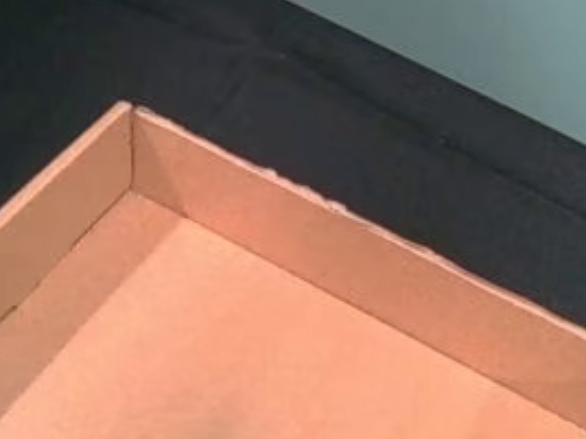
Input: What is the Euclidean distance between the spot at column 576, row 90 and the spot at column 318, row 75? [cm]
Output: about 36.2 cm
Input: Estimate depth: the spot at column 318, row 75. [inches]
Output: about 14.8 in
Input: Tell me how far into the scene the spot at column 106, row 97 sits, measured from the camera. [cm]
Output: about 34.7 cm
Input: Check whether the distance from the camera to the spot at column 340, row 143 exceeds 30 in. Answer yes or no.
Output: no
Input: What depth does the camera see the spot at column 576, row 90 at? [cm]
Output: about 67.1 cm
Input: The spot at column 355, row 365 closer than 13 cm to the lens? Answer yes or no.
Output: no
